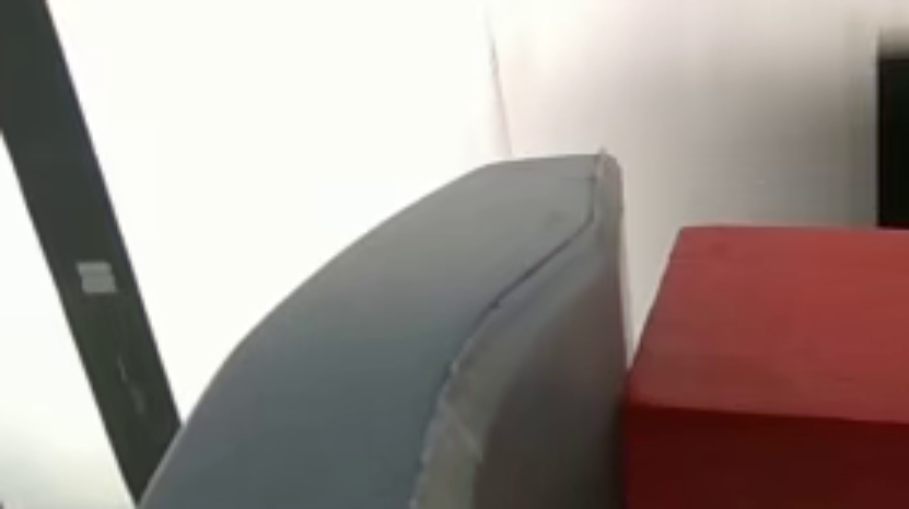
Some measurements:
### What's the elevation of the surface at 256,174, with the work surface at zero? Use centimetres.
It's 0.0 centimeters up.

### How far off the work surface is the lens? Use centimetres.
It's 25.9 centimeters up.

